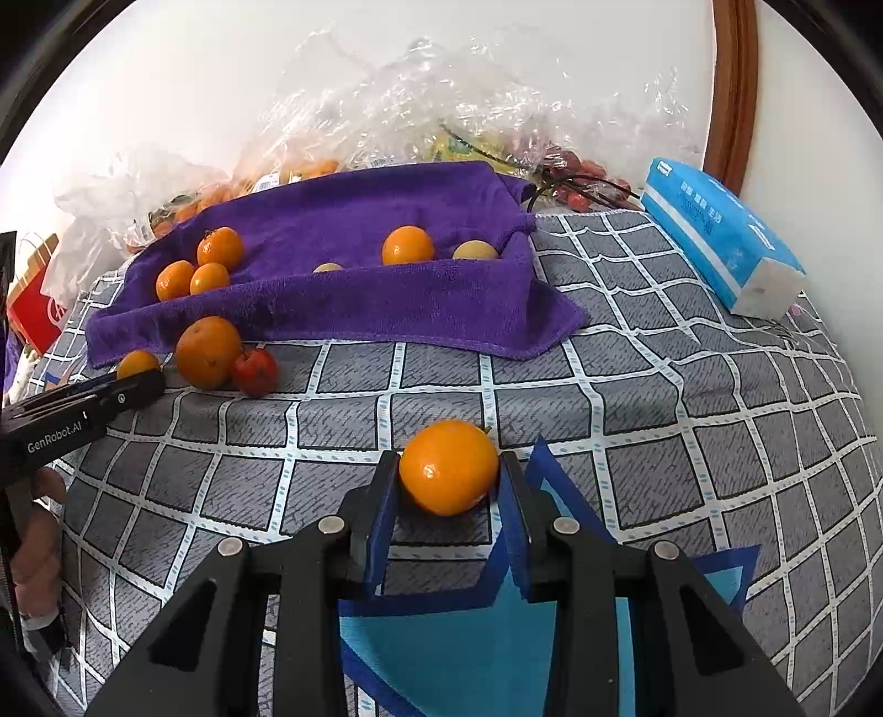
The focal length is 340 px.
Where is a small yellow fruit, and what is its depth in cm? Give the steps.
Position in the image: (470, 250)
Edges: (456, 249), (495, 250)
Size in the image = sqrt((495 - 456)^2 + (250 - 249)^2) = 39 px
Real size: about 2.2 cm
Distance = focal length * real size / size in the image = 340 * 2.2 / 39 = 19.2 cm
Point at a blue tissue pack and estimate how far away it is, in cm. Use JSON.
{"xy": [691, 195], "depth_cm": 19.0}
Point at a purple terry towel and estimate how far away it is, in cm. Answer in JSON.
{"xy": [491, 307], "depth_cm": 15.7}
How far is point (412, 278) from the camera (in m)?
0.159
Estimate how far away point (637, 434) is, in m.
0.120
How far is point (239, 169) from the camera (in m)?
0.361
